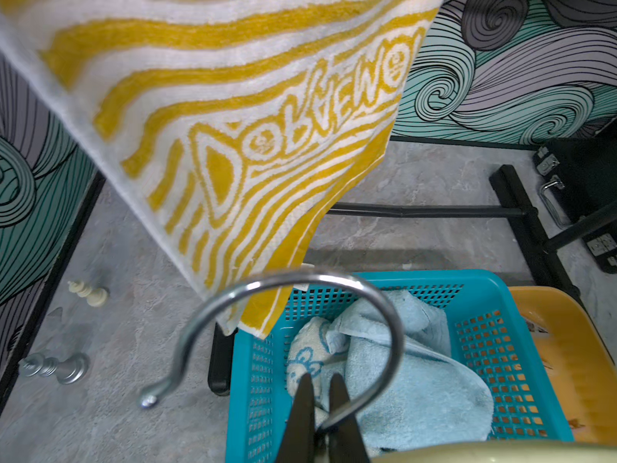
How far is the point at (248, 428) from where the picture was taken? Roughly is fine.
roughly 26 cm

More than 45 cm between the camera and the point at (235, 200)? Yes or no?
no

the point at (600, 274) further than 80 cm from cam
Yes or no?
no

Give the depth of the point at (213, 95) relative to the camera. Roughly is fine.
roughly 13 cm

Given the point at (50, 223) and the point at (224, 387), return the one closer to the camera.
the point at (224, 387)

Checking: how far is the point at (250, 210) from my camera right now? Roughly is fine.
roughly 21 cm

